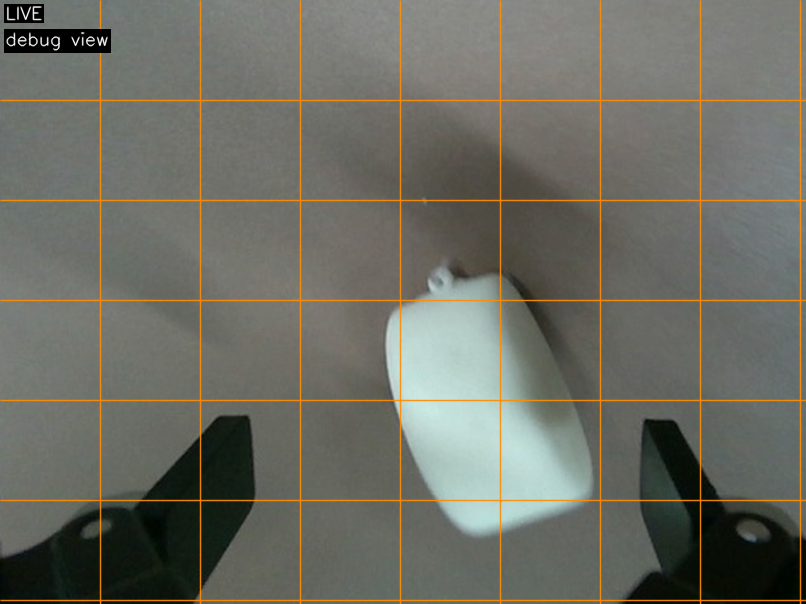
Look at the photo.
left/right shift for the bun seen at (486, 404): Right 1 cm.
